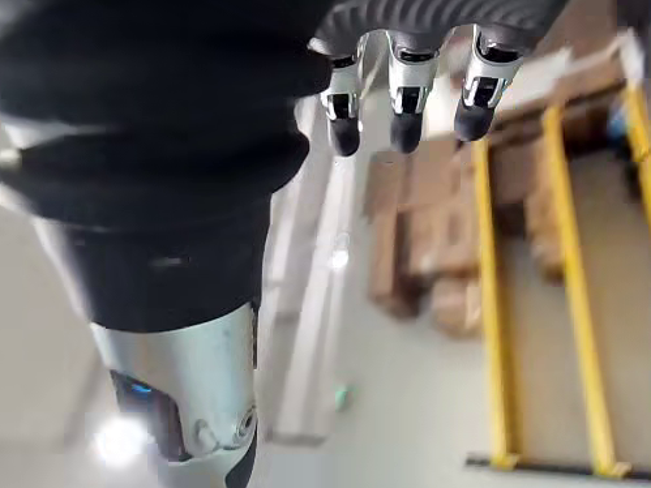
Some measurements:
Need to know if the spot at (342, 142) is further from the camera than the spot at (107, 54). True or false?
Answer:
true
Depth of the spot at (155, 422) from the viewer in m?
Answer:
0.096
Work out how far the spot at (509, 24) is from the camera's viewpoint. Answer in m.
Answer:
0.098
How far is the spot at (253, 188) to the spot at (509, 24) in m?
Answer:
0.083
